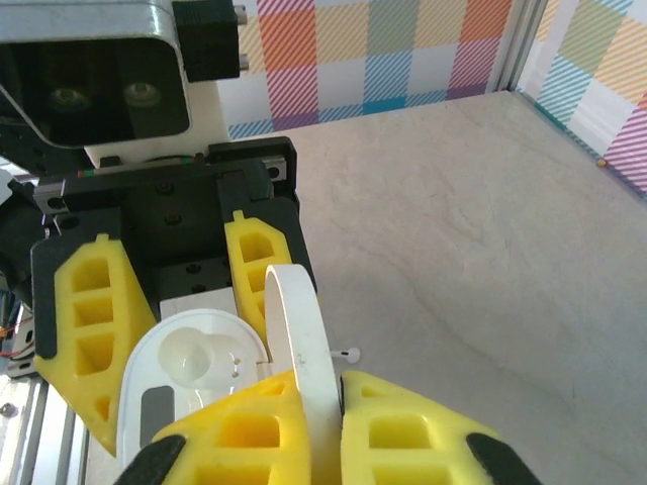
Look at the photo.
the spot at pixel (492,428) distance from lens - 35.7 centimeters
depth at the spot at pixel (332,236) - 51.2 centimeters
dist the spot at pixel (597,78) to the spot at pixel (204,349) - 72.3 centimeters
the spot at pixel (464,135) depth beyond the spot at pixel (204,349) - 53.4 centimeters
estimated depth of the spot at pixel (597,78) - 59.8 centimeters
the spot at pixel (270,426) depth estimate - 7.0 centimeters
